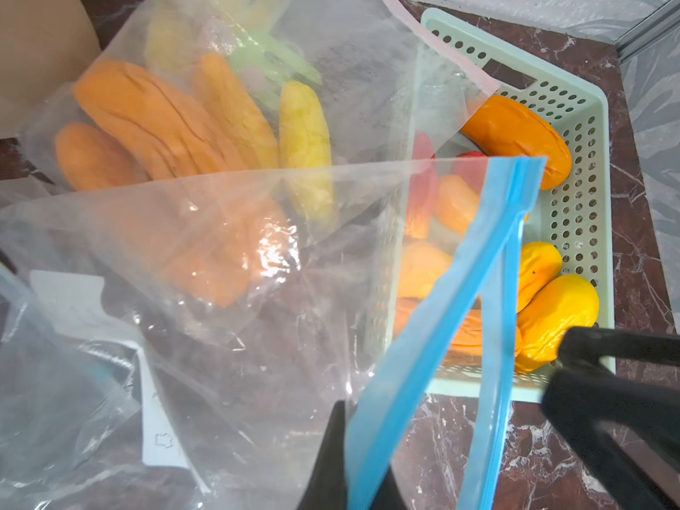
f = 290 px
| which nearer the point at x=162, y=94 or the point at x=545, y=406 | The point at x=545, y=406 |
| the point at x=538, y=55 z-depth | 433 mm |
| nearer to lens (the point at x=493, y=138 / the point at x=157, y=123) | The point at x=157, y=123 |
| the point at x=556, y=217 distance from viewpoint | 359 mm |
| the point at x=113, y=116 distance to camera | 178 mm |
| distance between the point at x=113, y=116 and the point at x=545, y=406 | 252 mm |
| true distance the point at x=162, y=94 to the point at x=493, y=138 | 337 mm |
